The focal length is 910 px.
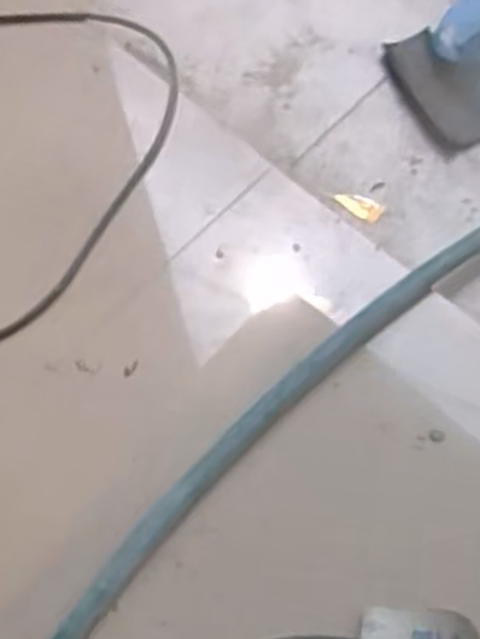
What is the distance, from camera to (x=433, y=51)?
85.5 cm

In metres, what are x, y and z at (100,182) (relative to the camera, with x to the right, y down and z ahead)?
(-0.121, -0.120, 0.783)

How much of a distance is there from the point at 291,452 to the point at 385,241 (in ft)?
0.701

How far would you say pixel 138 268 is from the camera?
0.750 meters

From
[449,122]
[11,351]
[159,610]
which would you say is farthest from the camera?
[449,122]

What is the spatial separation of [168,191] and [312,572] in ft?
1.090

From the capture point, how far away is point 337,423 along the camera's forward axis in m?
0.690

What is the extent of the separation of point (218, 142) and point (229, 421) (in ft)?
0.845

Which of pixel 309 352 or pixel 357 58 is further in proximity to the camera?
pixel 357 58

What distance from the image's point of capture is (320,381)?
0.698 metres

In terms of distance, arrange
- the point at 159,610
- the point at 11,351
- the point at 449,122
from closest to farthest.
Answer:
the point at 159,610 → the point at 11,351 → the point at 449,122

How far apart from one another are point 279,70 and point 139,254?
24.7 cm

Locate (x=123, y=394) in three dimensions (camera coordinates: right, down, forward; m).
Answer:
(-0.091, 0.058, 0.714)

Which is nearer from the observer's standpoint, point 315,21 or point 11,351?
point 11,351

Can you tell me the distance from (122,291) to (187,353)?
0.258 ft

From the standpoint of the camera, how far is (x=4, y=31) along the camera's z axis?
84.9 centimetres

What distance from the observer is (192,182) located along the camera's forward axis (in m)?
0.778

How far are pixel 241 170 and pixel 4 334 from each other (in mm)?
244

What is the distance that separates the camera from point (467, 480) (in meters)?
0.676

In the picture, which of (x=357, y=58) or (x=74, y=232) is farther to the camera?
(x=357, y=58)

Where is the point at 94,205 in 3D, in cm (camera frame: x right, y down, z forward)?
(-12.5, -9.8, 77.6)

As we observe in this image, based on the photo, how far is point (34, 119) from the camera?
0.816m

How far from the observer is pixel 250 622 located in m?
0.644
